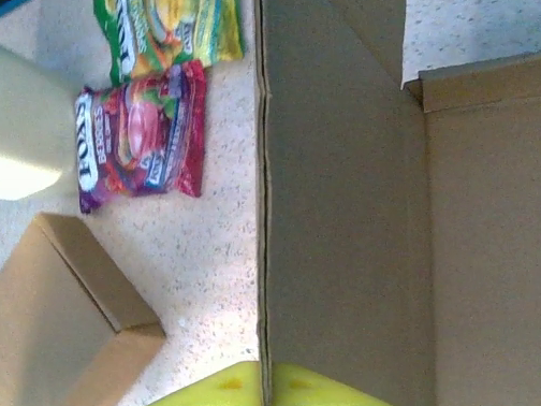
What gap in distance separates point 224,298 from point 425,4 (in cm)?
28.6

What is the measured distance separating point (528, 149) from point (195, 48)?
28.0 cm

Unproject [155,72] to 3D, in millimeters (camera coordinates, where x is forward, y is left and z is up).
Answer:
(406, 110, 124)

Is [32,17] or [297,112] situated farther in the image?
[32,17]

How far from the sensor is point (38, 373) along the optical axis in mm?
378

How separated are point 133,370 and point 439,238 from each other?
0.970 feet

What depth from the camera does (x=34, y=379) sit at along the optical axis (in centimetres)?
37.8

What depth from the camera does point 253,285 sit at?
14.08 inches

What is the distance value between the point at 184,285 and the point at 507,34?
325 millimetres

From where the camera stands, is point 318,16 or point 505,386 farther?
point 505,386

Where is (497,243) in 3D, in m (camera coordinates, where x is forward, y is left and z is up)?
(0.256, -0.138, -0.025)

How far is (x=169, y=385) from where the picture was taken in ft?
1.246

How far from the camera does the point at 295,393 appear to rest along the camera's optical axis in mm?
73

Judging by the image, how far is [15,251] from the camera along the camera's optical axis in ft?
1.365

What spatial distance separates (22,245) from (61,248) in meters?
0.057

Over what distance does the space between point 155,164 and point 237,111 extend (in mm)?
90

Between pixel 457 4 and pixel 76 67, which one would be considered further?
pixel 76 67

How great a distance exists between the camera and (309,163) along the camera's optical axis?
0.389 feet

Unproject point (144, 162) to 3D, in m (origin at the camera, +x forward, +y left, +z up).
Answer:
(0.387, 0.116, 0.037)

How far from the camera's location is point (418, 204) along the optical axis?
9.71 inches

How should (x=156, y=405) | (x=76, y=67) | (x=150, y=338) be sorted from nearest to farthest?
(x=156, y=405), (x=150, y=338), (x=76, y=67)

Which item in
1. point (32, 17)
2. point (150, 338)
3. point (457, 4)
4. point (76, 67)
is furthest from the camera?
point (32, 17)

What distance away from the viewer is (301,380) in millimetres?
79
